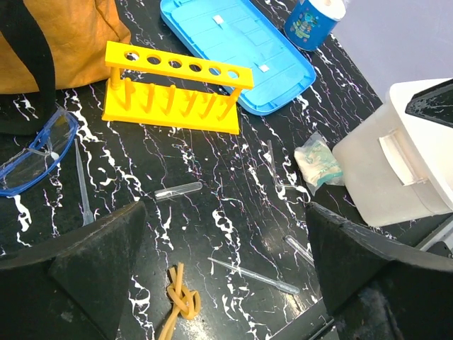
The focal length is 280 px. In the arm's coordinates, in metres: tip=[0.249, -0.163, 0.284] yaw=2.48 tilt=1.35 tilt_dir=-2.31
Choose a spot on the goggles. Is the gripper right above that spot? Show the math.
Goggles: at (35, 151)
Spot straight below the gripper: (159, 271)
Error right in the picture ≈ -0.178 m
Error up in the picture ≈ 0.133 m
Picture right, in the arm's axes = (cos(yaw), sin(yaw)) = (cos(2.48), sin(2.48)) = (-0.789, 0.614)
Picture up, in the arm's axes = (-sin(yaw), cos(yaw)) = (-0.614, -0.789)
Move = error right * picture right + error up * picture up = -0.178 * (-0.789, 0.614) + 0.133 * (-0.614, -0.789) = (0.059, -0.214) m
New position = tip + move = (0.249, -0.163) + (0.059, -0.214) = (0.308, -0.377) m
Distance to move = sqrt(0.059^2 + (-0.214)^2) = 0.222 m
Lined up (within 0.02 m)? 0.222 >= 0.02, so no
